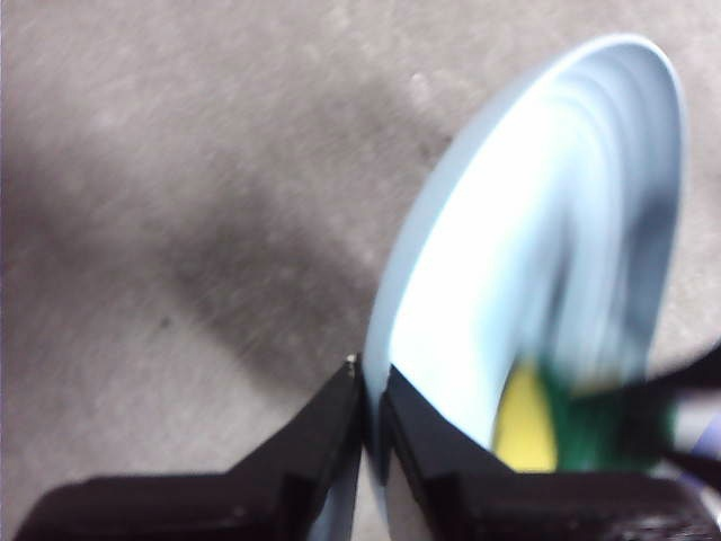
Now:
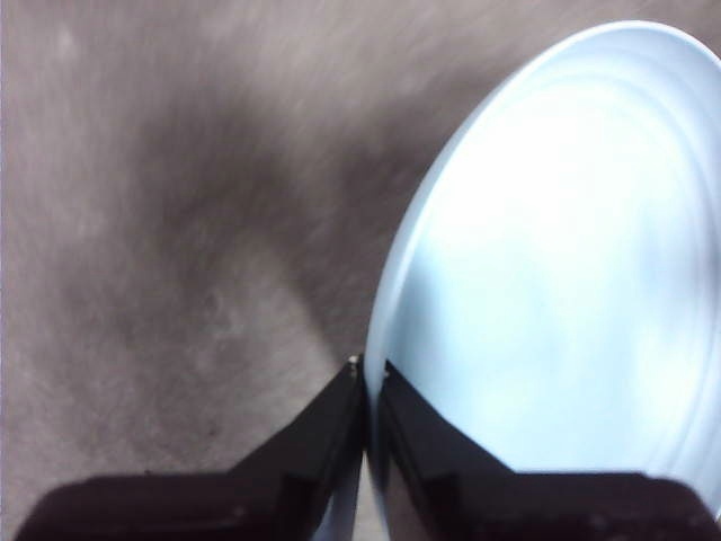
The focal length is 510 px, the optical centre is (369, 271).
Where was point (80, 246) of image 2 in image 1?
out of view
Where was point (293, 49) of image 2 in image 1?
out of view
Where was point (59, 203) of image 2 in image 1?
out of view
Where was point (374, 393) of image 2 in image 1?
on the gripper
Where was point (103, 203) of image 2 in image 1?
out of view
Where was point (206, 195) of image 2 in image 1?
out of view
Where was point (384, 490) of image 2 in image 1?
on the gripper
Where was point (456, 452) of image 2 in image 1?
on the gripper
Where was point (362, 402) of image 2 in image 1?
on the gripper
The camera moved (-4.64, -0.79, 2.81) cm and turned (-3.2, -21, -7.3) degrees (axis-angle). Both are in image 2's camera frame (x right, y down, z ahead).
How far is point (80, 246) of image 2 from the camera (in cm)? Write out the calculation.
In image 1: out of view, so can't triangulate
Depth by eye ≈ 22.3 cm
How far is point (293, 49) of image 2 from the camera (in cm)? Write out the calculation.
In image 1: out of view, so can't triangulate
Depth by eye ≈ 25.0 cm
